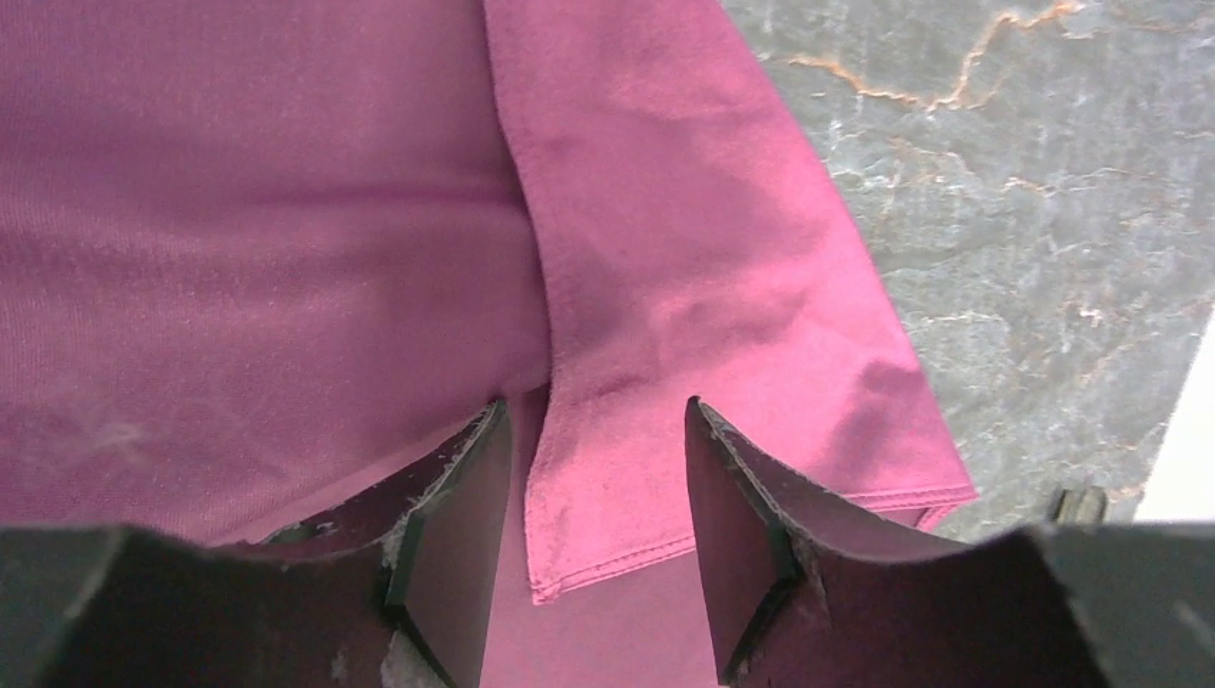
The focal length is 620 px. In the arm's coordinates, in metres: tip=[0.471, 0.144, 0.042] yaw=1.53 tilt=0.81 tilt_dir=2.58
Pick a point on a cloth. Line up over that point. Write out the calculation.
Cloth: pixel (377, 214)
Spot straight below the gripper: (550, 386)
Error right in the image ~ -0.043 m
Error up in the image ~ 0.047 m
Image right, in the arm's axes = (cos(yaw), sin(yaw)) = (cos(1.53), sin(1.53)) = (0.041, 0.999)
Image up, in the arm's axes = (-sin(yaw), cos(yaw)) = (-0.999, 0.041)
Move = error right * image right + error up * image up = -0.043 * (0.041, 0.999) + 0.047 * (-0.999, 0.041) = (-0.049, -0.041) m
Target = tip + move = (0.471, 0.144) + (-0.049, -0.041) = (0.422, 0.103) m
Length of the move = sqrt((-0.049)**2 + (-0.041)**2) = 0.064 m
Lined up to begin with (within 0.02 m)? 0.064 >= 0.02, so no
